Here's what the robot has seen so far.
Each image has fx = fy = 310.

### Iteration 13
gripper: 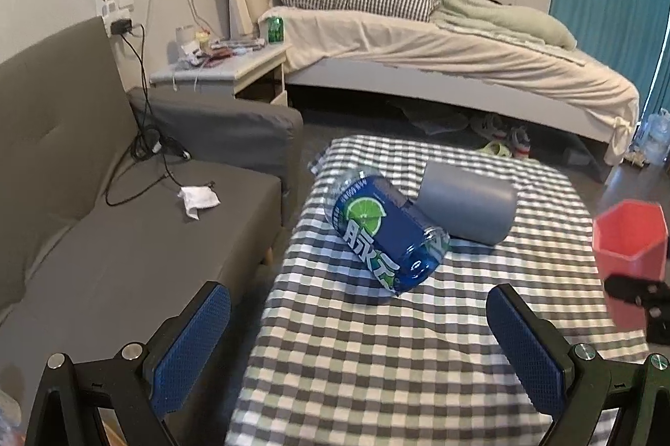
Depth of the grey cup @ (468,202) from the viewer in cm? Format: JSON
{"result_cm": 29.1}

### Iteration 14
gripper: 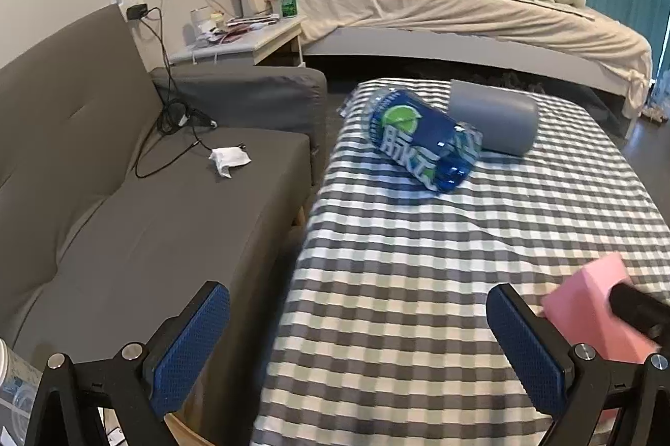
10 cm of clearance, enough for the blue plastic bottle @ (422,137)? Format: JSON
{"result": true}
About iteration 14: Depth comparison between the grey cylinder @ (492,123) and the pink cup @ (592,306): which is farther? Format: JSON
{"result": "grey cylinder"}
